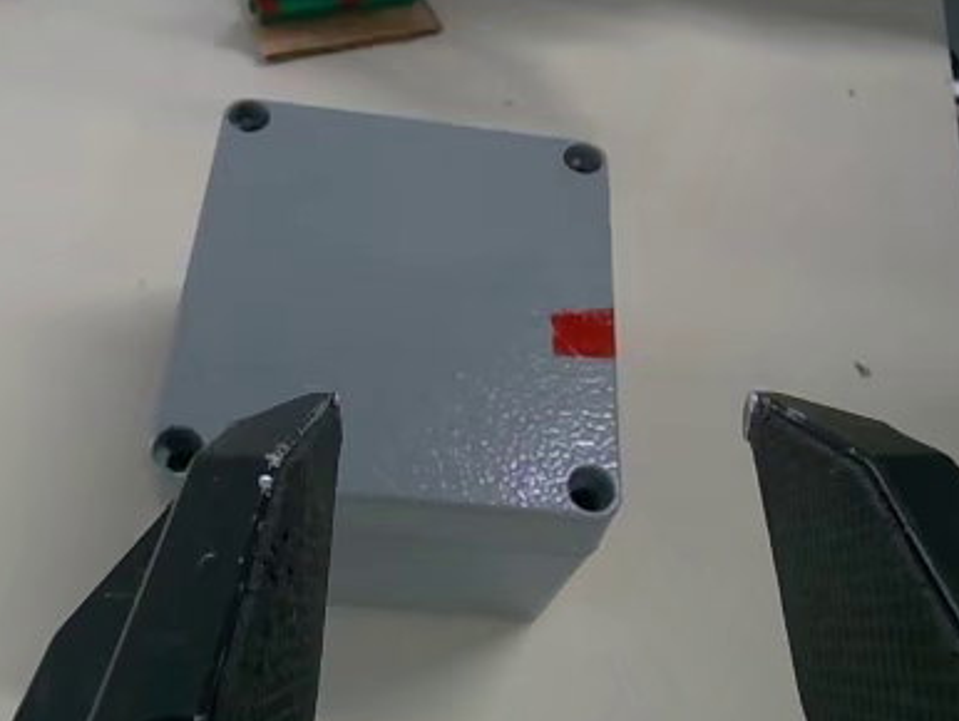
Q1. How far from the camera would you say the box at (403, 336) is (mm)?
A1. Roughly 160 mm from the viewpoint.

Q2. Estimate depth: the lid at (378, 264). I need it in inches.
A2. Approximately 6.5 in.

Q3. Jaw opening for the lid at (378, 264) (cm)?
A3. It measures about 7.1 cm.

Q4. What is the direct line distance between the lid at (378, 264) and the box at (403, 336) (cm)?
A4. Roughly 1.4 cm in a straight line.

